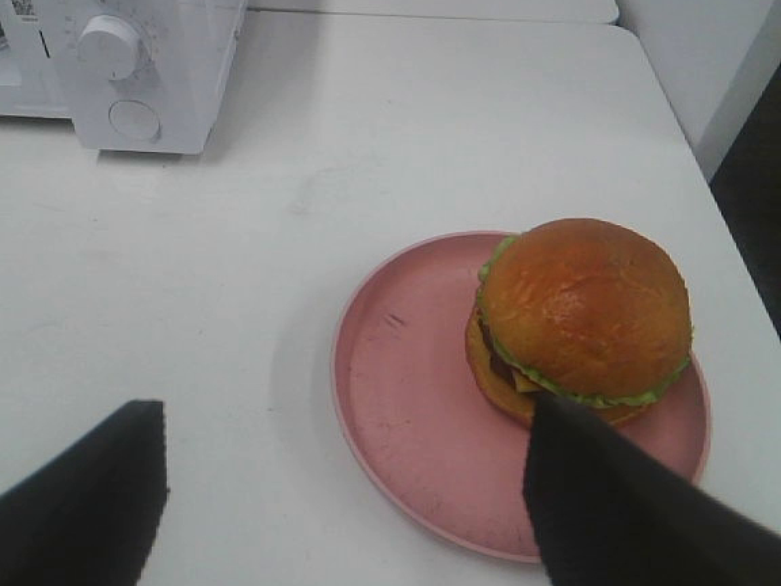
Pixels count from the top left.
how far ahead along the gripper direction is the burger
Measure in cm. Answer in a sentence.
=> Along where the gripper points, the separation between its tips and the burger is 18.7 cm.
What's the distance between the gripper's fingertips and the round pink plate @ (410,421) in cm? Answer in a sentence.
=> From the end effector fingertips to the round pink plate it is 27.4 cm.
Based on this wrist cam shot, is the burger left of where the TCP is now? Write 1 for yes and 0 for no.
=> 0
